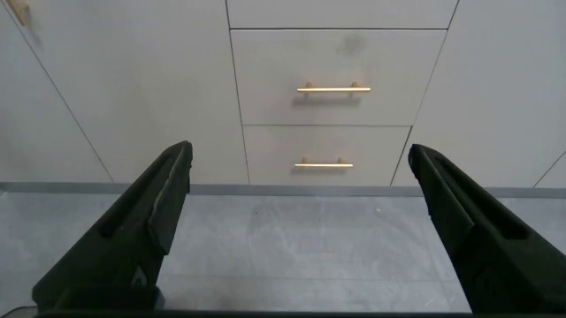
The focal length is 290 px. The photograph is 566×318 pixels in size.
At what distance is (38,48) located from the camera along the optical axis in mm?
593

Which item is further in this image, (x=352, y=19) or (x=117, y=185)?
(x=117, y=185)

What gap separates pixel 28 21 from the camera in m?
0.555

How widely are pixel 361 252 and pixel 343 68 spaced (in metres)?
0.483

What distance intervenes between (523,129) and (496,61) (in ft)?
0.824

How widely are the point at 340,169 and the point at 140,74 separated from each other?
1.883 ft

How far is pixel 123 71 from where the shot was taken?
62.7 cm

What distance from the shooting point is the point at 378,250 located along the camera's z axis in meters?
0.782

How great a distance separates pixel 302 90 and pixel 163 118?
1.151 ft

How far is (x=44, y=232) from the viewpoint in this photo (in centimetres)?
83.5

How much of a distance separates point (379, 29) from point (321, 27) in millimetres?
115

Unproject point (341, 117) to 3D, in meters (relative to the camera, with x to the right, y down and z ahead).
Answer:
(0.149, -0.096, 0.719)

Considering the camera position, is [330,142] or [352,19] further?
[330,142]

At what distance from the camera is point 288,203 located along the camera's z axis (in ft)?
2.951

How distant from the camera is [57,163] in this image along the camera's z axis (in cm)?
84.1

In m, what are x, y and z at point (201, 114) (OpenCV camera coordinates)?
(-0.197, -0.104, 0.709)

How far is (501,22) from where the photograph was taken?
0.559m

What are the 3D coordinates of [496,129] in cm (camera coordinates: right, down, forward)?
(56.1, -7.1, 75.0)

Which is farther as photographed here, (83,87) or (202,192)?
(202,192)

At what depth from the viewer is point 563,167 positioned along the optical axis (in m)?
0.837

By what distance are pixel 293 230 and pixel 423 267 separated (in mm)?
350
